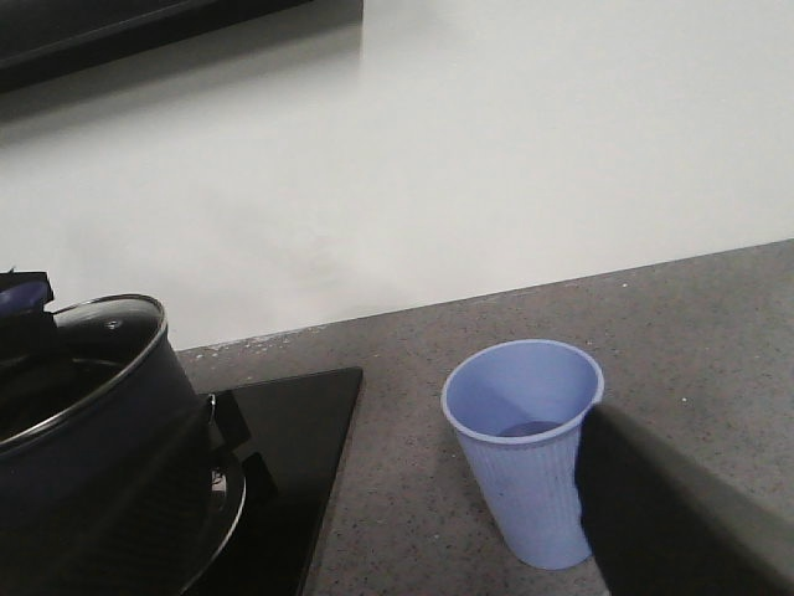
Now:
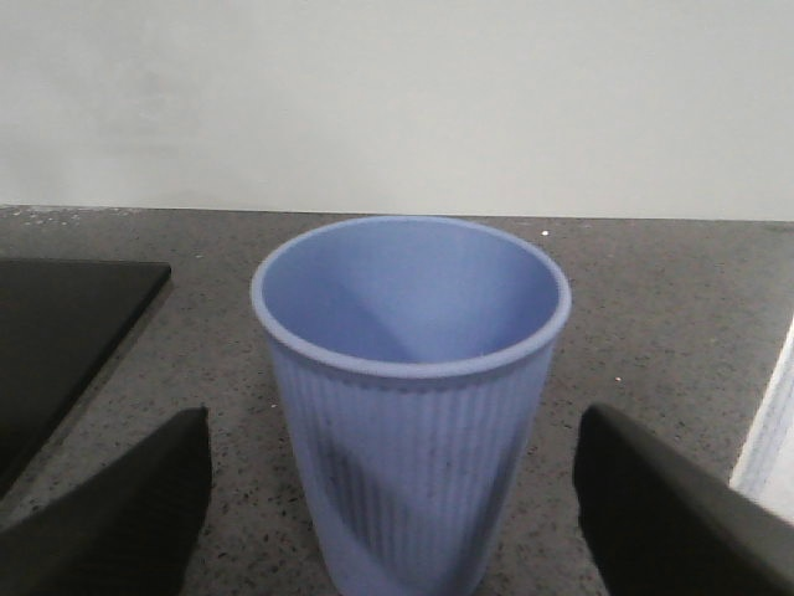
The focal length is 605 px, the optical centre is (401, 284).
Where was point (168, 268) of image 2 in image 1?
[361, 370]
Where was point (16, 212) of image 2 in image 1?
[247, 345]
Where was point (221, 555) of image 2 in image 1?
[447, 547]
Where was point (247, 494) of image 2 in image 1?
[453, 512]
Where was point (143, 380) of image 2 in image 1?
[370, 451]
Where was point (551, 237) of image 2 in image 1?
[630, 288]
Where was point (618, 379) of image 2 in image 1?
[684, 399]
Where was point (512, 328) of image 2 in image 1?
[582, 398]
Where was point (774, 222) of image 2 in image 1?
out of view
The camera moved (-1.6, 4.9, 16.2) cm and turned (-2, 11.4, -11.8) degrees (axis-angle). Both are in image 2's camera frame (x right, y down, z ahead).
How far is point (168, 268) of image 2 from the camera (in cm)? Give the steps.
Match in image 1: (361, 370)
Lens distortion: small
With the camera's turn undone = (361, 370) rotated by (2, -11.4, 11.8) degrees = (223, 328)
Parallax in y = 328 - 268 = 60 px
Pixels from centre = 328 - 284 = 44 px
Depth = (focal length × move down - pixels from centre × move ahead) / parallax = (605 × 4.9 - 44 × 16.2) / 60 = (2964.5 - 712.8) / 60 = 2251.7 / 60 = 37.5 cm
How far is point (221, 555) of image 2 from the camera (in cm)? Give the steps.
Match in image 1: (447, 547)
Lens distortion: small
With the camera's turn undone = (447, 547) rotated by (2, -11.4, 11.8) degrees = (274, 517)
Parallax in x = 274 - 221 = 53 px
Pixels from centre = 274 - 401 = -127 px
Depth = (focal length × move right - pixels from centre × move ahead) / parallax = (605 × (-1.6) - (-127) × 16.2) / 53 = (-968 - (-2057.4)) / 53 = 1089.4 / 53 = 20.6 cm
